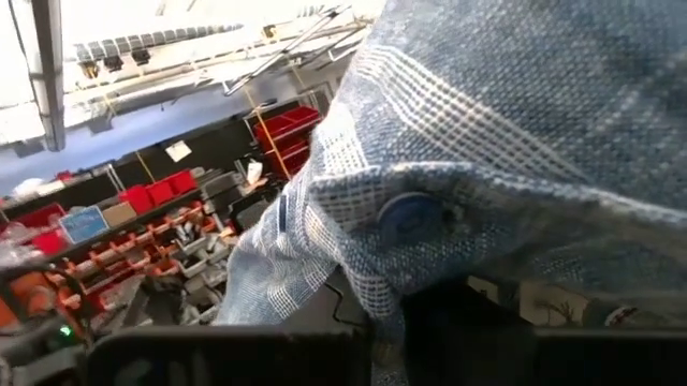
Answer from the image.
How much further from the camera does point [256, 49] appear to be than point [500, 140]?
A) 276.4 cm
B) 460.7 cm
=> B
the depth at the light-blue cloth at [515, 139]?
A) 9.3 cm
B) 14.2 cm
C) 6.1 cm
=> C
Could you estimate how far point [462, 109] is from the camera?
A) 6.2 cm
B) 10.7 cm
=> A
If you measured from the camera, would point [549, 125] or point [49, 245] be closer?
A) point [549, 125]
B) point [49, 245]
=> A
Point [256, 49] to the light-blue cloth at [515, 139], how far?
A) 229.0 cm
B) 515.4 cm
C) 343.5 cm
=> B
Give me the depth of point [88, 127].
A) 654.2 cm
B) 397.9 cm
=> B
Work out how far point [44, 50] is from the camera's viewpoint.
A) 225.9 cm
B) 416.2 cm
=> A
